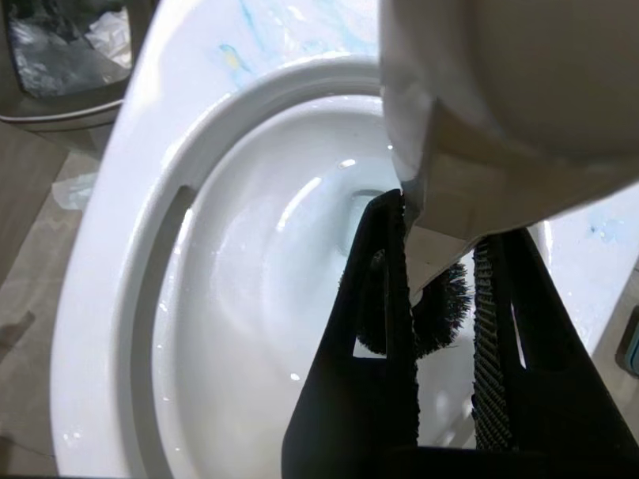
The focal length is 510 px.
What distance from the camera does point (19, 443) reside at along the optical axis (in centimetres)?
79.5

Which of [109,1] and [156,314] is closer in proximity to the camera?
[156,314]

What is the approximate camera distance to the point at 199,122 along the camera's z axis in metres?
0.38

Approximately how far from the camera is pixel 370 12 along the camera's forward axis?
36.4 cm

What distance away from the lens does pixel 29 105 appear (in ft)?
1.74

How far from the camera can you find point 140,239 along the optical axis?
37.9 cm

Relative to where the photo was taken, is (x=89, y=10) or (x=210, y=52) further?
(x=89, y=10)

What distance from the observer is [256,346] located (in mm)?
496

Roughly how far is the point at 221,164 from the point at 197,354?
16.4cm

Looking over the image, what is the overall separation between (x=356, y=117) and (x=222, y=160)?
0.12m

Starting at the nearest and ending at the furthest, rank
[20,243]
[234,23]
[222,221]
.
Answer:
[234,23]
[222,221]
[20,243]

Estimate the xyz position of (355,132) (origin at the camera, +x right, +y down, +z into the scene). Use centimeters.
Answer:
(3.3, -9.7, 45.8)

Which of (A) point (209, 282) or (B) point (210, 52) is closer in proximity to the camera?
(B) point (210, 52)

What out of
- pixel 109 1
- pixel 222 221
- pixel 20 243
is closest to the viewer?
pixel 222 221

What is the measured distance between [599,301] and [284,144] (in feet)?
0.95

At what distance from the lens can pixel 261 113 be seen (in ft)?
1.37

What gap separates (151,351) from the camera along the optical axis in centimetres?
42.4

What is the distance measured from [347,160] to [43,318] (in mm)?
571

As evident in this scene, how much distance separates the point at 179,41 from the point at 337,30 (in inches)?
4.50

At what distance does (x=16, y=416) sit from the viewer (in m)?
0.80

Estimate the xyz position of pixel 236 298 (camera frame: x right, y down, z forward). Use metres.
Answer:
(-0.076, 0.054, 0.494)

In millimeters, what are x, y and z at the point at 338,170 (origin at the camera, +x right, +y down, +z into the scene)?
(20, -70, 509)

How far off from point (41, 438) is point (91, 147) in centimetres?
44.8
